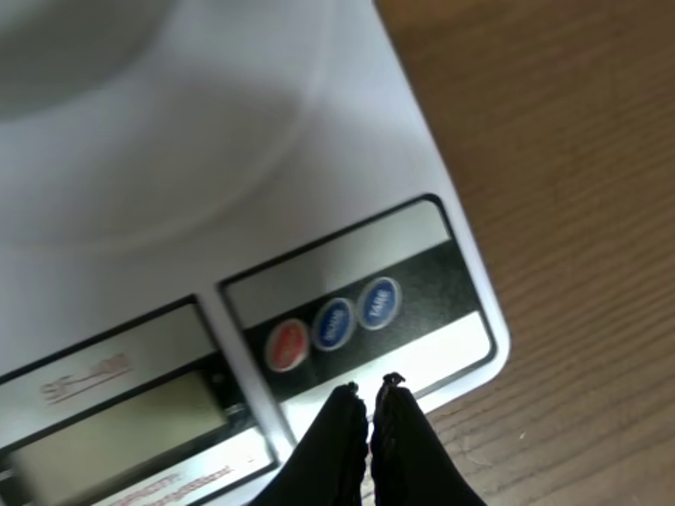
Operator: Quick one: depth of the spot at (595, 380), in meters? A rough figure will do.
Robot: Around 0.15 m.
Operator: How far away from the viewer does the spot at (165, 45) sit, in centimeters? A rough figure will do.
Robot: Around 11 cm.
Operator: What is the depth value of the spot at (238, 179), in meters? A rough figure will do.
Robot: Around 0.12 m.
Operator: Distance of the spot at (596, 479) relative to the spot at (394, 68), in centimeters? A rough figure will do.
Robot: Around 15 cm.
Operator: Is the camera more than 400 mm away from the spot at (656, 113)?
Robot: Nope.
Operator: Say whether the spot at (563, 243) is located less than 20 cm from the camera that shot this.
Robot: Yep.
